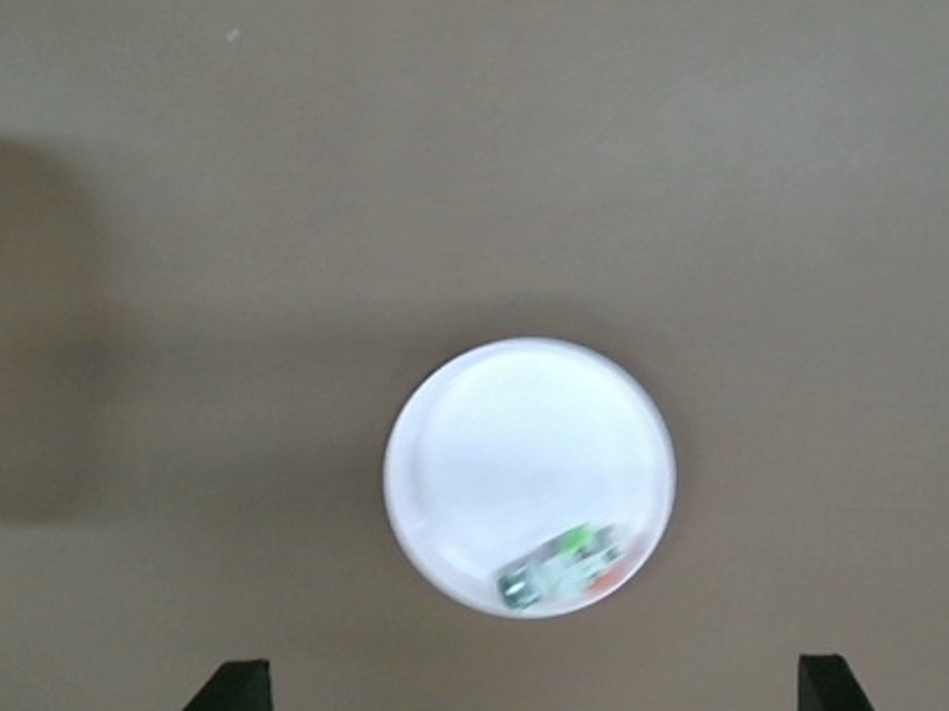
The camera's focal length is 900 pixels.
forward distance from fingertips along the gripper's axis to the white plate at 529,439 (centimetres):
42.2
side offset from the fingertips to the white plate at 529,439 (centimetres; positive means left):
2.7
